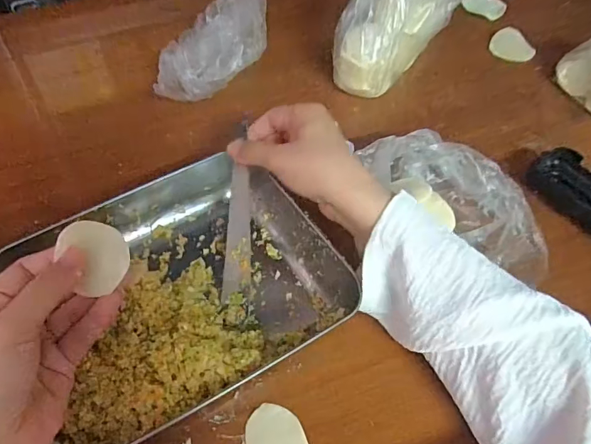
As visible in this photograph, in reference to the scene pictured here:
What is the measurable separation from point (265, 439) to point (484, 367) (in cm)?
15.7

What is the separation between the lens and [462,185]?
1.475ft

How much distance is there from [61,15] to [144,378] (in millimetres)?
760

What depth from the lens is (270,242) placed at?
0.407 meters

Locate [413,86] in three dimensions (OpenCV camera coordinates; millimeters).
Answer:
(135, -156, 571)

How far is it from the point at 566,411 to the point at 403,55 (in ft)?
1.298

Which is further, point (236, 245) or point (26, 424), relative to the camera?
point (236, 245)

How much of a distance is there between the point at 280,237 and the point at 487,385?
0.653ft

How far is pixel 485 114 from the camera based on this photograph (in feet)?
1.810

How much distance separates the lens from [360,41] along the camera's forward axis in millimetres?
514

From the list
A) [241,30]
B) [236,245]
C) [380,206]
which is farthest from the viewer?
[241,30]

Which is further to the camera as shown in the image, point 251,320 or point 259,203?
point 259,203

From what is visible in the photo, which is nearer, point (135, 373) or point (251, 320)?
point (135, 373)

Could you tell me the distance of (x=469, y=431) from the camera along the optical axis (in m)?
0.317

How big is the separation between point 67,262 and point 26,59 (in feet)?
2.291

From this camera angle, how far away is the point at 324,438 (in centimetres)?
30.9

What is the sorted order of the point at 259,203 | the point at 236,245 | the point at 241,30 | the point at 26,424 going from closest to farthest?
the point at 26,424 < the point at 236,245 < the point at 259,203 < the point at 241,30

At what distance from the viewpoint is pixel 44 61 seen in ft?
2.555

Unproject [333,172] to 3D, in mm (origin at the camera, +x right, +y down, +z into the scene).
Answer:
(25, -34, 335)

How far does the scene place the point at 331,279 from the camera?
14.49 inches

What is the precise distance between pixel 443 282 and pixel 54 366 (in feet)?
0.843

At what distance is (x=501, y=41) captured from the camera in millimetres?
638

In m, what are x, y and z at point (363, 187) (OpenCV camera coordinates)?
(0.046, -0.023, 0.330)
